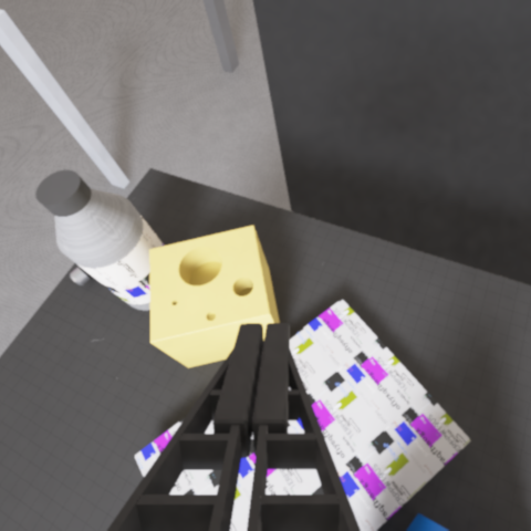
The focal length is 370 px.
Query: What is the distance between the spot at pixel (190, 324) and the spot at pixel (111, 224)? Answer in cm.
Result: ~9 cm
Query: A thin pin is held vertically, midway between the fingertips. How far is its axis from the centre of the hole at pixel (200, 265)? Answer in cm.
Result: ~13 cm
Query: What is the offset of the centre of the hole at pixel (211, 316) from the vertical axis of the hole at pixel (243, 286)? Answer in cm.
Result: ~3 cm
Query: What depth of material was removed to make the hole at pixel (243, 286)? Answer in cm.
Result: ~2 cm
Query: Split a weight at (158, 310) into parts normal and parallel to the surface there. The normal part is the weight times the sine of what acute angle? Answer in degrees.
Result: ~90 deg
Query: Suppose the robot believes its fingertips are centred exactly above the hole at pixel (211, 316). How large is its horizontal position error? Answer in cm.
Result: ~9 cm
